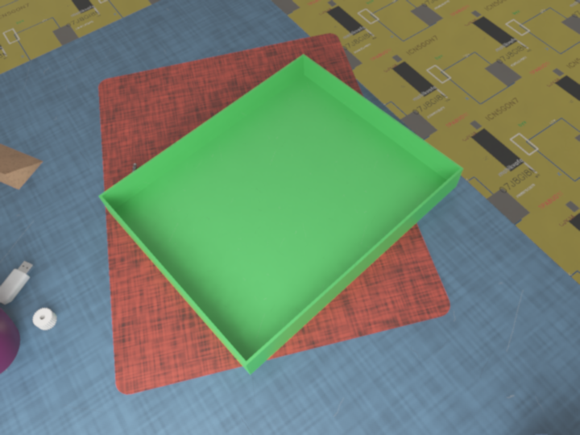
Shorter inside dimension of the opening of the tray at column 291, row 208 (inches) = 10
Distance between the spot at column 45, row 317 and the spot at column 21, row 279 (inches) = 2
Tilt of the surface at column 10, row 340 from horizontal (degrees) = 82
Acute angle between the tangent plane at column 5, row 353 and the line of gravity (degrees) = 8
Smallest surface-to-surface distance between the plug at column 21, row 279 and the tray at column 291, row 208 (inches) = 4
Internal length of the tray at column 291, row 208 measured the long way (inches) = 12
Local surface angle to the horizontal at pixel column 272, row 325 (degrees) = 0
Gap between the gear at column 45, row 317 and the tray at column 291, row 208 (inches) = 4
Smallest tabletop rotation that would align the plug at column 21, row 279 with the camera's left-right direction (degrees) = 65
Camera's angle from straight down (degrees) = 31
